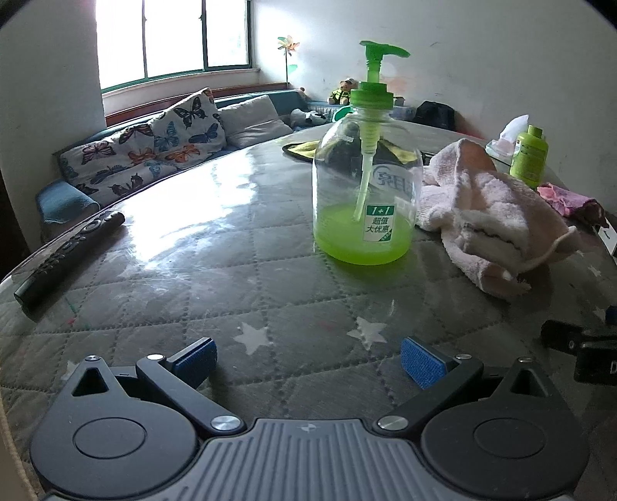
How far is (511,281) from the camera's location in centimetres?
16.7

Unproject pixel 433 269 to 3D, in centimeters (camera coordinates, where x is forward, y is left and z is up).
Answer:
(21.8, -9.9, 0.1)

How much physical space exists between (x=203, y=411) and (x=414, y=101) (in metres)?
2.753

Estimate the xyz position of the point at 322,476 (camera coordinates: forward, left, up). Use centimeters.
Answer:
(4.3, -0.2, -3.8)

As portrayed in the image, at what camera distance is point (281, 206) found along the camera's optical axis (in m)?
0.308

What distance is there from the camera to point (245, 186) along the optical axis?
1.176ft

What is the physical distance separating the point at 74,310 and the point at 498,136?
271.5 centimetres

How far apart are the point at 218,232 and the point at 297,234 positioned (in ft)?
0.253

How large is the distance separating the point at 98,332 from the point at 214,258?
0.113 metres

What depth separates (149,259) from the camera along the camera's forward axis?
0.763 ft

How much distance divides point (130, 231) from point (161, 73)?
2.796 metres

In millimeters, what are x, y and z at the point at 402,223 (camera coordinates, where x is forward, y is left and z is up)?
(196, -66, 34)

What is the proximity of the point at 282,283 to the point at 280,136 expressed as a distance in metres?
2.109

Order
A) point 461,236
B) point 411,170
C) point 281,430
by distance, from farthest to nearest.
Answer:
point 411,170 > point 461,236 > point 281,430

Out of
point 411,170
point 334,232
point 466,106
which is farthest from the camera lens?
point 466,106

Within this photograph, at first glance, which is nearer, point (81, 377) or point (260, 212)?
point (81, 377)

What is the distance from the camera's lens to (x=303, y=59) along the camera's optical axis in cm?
241.3

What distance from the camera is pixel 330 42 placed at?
216.4cm

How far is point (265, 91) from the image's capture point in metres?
2.414

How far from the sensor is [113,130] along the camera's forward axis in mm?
1290

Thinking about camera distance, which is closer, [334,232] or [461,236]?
[461,236]

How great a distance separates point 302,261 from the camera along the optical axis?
0.746 feet

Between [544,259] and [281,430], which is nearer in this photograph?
[281,430]
